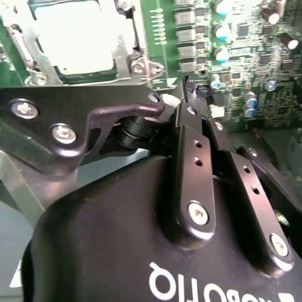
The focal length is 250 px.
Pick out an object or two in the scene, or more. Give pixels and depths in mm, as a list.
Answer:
- thin silver metal cpu cover [127,47]: 162 mm

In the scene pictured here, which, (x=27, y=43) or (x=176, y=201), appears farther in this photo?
(x=27, y=43)

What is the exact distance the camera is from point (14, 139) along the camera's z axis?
0.231 feet

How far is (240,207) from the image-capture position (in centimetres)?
8.6

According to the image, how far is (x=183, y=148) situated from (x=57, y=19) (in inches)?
4.69

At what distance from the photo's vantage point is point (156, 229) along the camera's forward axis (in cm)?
6.8

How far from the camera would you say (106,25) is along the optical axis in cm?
15.2

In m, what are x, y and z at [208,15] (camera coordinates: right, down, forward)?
(0.035, -0.084, 0.150)

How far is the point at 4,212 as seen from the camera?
19.0 centimetres

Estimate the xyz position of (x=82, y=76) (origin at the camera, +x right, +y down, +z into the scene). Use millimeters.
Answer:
(-48, -53, 181)

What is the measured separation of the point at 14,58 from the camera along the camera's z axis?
17.7cm

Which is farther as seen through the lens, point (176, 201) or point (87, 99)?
point (87, 99)

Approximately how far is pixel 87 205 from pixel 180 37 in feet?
0.422

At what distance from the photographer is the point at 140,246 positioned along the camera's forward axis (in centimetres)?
6.2

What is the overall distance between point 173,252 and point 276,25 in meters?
0.156

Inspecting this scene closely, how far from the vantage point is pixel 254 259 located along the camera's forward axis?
7.1cm

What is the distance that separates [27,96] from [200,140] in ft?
0.212
